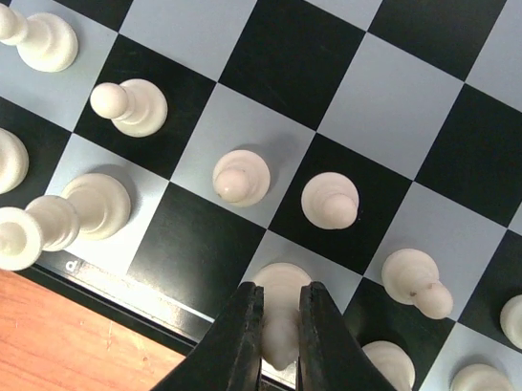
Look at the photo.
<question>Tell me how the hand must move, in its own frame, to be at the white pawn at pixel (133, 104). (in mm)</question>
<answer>Left 38 mm, up 44 mm and forward 21 mm.</answer>
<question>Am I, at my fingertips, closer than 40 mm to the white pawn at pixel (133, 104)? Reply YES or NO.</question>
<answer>NO.</answer>
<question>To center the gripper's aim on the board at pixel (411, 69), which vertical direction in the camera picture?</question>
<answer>Up.</answer>
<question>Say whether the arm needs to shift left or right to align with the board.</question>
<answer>Right.</answer>
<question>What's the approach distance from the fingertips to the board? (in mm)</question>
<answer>38 mm.</answer>
